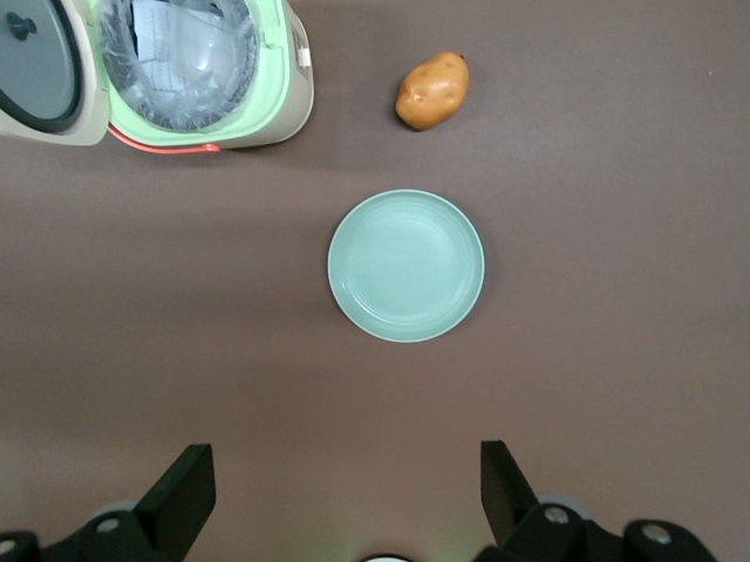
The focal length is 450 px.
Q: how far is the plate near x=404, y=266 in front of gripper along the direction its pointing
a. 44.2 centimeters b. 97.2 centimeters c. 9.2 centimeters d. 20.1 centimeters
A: a
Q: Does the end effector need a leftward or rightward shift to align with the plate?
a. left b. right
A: b
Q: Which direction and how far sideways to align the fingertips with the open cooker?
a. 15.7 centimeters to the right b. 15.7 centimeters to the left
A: b
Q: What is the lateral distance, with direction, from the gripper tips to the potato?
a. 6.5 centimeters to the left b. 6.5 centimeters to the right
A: b
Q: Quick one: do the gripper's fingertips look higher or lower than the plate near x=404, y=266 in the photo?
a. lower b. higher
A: a
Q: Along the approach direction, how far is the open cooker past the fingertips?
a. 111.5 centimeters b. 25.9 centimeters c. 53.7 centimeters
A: b
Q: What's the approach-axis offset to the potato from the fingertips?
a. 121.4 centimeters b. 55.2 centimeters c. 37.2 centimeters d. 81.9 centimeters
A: c
